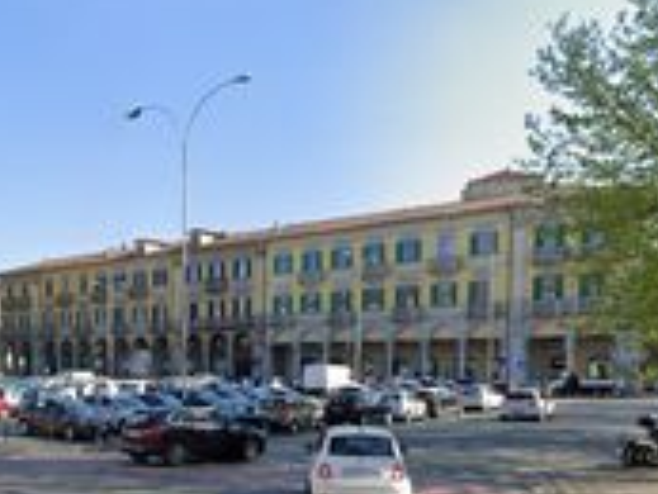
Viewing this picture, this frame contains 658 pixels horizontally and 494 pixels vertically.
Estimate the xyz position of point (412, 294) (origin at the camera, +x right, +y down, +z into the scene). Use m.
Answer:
(5.01, 3.63, 69.49)

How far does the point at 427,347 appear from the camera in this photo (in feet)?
228

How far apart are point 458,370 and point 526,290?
7.44m

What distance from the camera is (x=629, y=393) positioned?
6296 centimetres

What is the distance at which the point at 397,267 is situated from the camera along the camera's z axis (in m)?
70.1

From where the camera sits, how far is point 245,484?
17.7 metres

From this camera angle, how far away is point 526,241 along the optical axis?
212 ft

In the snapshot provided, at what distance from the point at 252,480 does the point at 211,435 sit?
339 centimetres

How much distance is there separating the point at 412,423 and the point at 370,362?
34.1 m

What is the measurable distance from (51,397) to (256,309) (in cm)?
4623

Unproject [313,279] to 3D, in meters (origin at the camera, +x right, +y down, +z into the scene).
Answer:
(-1.86, 2.69, 73.77)

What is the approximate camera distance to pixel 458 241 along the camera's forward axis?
67.7m

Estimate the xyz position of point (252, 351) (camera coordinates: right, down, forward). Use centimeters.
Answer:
(-666, 854, 7678)

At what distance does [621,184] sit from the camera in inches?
745

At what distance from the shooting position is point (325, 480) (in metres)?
13.7

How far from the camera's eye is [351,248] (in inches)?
2851
